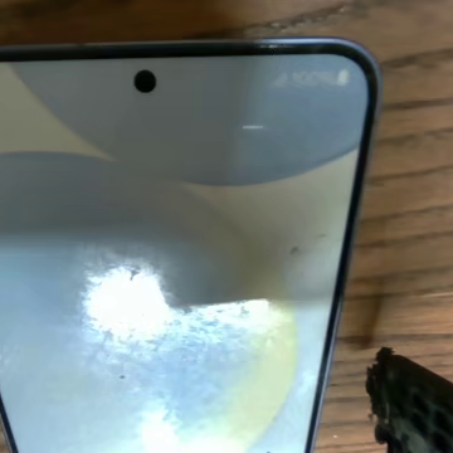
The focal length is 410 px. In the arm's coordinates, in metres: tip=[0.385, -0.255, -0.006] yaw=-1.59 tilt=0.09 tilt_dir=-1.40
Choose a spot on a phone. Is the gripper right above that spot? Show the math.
Phone: at (145, 167)
Where the gripper would land: (179, 372)
Gap right in the picture ~ -0.007 m
Gap up in the picture ~ 0.051 m
Picture right, in the arm's axes = (cos(yaw), sin(yaw)) = (cos(-1.59), sin(-1.59)) = (-0.019, -1.000)
Picture up, in the arm's axes = (-sin(yaw), cos(yaw)) = (1.000, -0.019)
Move = gap right * picture right + gap up * picture up = -0.007 * (-0.019, -1.000) + 0.051 * (1.000, -0.019) = (0.051, 0.006) m
Goal = tip + move = (0.385, -0.255) + (0.051, 0.006) = (0.436, -0.249) m
Distance to move = sqrt(0.051**2 + 0.006**2) = 0.051 m
Lined up (within 0.02 m)? 0.051 >= 0.02, so no
